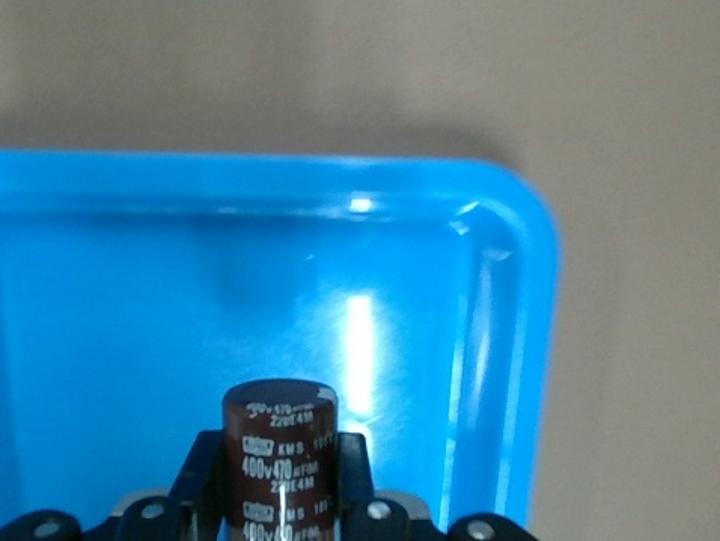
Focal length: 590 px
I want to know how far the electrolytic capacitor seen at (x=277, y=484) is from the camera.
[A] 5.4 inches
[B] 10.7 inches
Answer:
A
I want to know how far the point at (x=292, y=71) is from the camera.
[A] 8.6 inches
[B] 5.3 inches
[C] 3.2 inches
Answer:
A
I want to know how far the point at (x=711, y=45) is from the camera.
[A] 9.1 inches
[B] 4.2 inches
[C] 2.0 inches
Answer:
A
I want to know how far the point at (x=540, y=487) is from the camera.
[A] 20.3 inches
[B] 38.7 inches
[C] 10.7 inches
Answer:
C
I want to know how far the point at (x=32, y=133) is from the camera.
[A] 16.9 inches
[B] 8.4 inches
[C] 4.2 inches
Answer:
B
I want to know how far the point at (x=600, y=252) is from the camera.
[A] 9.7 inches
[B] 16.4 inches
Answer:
A
